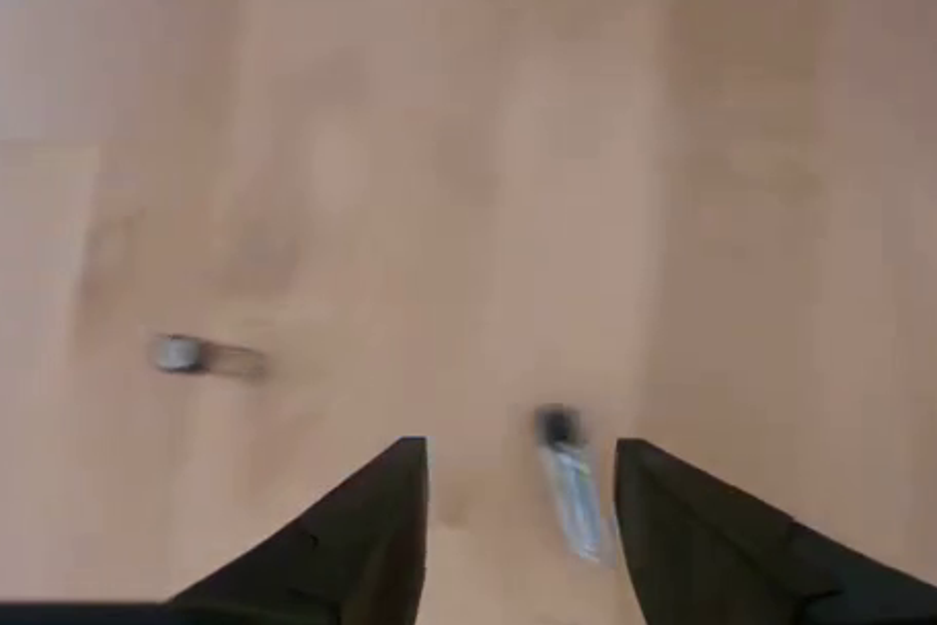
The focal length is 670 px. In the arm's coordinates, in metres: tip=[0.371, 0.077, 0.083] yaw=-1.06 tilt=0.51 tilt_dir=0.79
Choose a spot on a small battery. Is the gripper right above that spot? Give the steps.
Small battery: pixel (570, 486)
Going straight down, the gripper lands at: (553, 459)
Offset right in the picture ≈ 0.004 m
Offset up in the picture ≈ -0.007 m
Picture right, in the arm's axes = (cos(yaw), sin(yaw)) = (cos(-1.06), sin(-1.06)) = (0.489, -0.872)
Picture up, in the arm's axes = (-sin(yaw), cos(yaw)) = (0.872, 0.489)
Move = offset right × picture right + offset up × picture up = 0.004 × (0.489, -0.872) + (-0.007) × (0.872, 0.489) = (-0.004, -0.007) m
Goal = tip + move = (0.371, 0.077) + (-0.004, -0.007) = (0.367, 0.070) m
Distance to move = √((-0.004)² + (-0.007)²) = 0.008 m
Lined up (within 0.02 m)? 0.008 < 0.02, so yes
